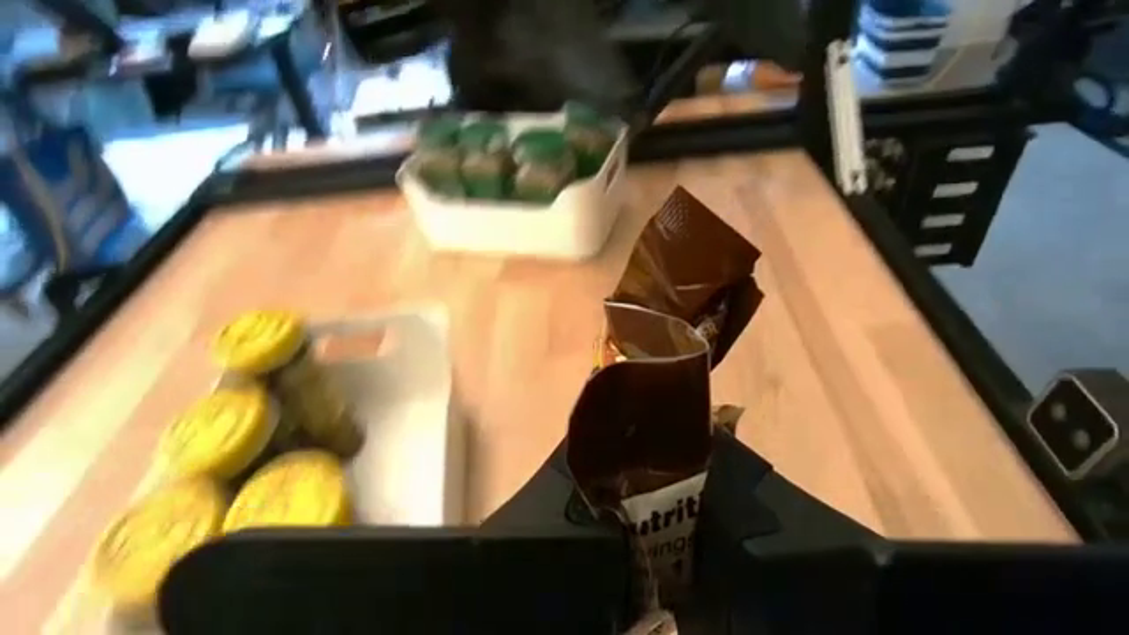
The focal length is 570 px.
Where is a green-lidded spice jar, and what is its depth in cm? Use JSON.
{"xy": [542, 152], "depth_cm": 48.4}
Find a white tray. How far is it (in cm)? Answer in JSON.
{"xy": [507, 228], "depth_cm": 51.9}
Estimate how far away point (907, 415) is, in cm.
36.1
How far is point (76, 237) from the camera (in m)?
2.320
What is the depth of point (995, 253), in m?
1.753
